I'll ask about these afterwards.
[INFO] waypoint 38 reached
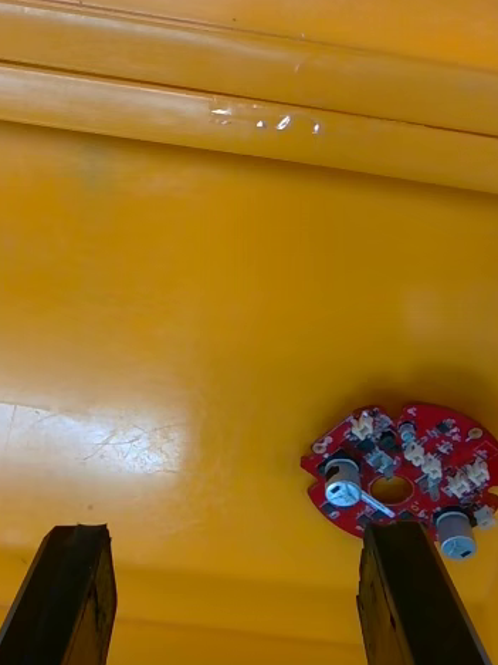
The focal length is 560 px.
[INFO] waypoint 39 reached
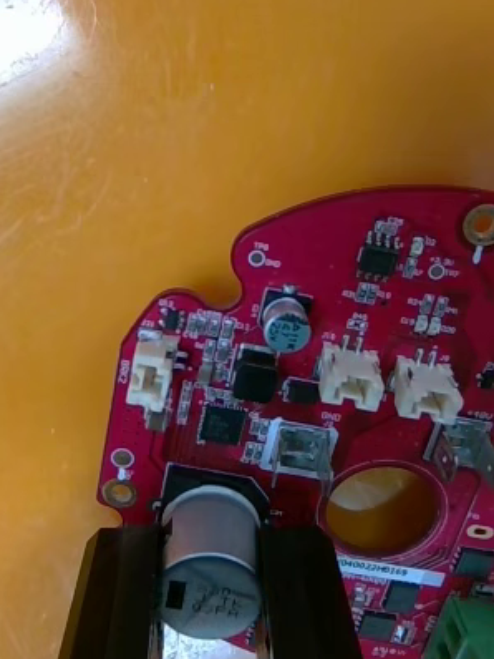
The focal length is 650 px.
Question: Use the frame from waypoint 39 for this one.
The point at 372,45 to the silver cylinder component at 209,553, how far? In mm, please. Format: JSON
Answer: {"estimate_mm": 78}

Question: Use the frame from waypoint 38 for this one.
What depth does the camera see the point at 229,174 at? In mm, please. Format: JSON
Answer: {"estimate_mm": 216}

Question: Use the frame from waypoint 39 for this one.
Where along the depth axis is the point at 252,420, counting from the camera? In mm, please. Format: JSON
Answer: {"estimate_mm": 104}

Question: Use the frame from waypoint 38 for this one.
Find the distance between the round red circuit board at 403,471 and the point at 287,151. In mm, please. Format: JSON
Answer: {"estimate_mm": 170}

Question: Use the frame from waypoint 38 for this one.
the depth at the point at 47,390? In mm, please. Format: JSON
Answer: {"estimate_mm": 258}

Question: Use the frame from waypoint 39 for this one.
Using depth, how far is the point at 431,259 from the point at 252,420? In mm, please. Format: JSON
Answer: {"estimate_mm": 36}

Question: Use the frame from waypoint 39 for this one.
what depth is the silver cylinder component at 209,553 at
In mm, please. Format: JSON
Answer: {"estimate_mm": 96}

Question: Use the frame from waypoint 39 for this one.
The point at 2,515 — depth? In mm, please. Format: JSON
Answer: {"estimate_mm": 117}

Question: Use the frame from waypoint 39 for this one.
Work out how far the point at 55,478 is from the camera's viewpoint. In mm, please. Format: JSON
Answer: {"estimate_mm": 115}

